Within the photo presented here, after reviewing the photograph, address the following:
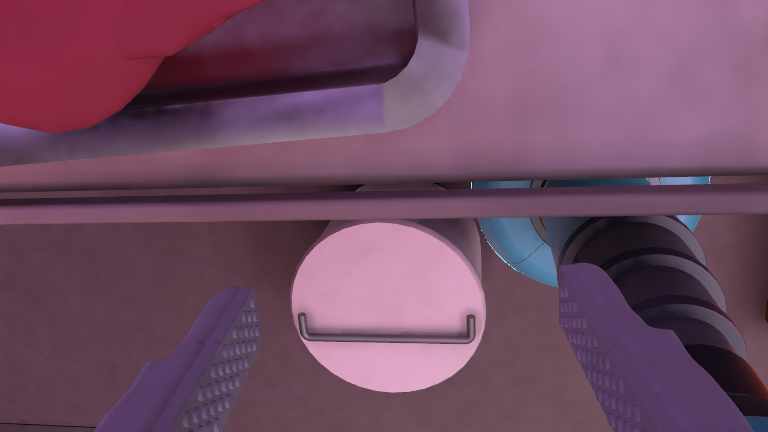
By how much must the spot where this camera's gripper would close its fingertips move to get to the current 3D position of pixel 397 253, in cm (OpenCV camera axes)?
(1.8, 4.4, 94.8)

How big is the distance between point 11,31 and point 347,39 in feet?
0.699

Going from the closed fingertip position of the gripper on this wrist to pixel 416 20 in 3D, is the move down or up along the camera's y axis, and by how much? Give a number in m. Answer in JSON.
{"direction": "up", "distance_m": 0.146}

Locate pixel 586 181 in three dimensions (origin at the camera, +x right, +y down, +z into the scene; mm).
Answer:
(262, -45, 798)

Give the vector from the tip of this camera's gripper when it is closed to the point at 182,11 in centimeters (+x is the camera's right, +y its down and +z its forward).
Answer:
(-11.9, -13.8, 17.8)

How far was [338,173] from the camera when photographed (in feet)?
1.631

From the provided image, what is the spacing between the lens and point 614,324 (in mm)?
128

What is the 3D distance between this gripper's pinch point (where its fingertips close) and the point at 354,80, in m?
0.278

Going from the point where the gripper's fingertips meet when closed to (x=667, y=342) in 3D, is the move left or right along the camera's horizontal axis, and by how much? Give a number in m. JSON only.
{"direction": "right", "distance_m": 0.049}

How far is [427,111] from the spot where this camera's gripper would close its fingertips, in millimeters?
254

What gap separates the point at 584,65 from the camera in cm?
44.0

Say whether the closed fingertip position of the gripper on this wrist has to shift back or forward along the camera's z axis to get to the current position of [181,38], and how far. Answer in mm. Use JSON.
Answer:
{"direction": "forward", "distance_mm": 188}

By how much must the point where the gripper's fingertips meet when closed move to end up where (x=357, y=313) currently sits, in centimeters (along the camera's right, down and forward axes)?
(-5.6, 16.2, 100.6)

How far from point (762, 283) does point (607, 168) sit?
112.3cm

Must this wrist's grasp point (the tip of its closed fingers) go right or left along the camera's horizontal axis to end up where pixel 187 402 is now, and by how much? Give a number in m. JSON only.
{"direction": "left", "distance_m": 0.043}

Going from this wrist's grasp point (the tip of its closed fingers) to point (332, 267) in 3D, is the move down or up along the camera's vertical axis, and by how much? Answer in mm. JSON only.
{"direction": "down", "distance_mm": 72}

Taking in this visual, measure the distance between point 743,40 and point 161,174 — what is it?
452mm

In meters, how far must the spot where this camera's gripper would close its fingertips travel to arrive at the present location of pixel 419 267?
0.956

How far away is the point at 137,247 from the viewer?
1556mm

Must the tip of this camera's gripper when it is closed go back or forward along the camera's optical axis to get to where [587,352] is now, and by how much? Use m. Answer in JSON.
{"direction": "back", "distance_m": 0.031}
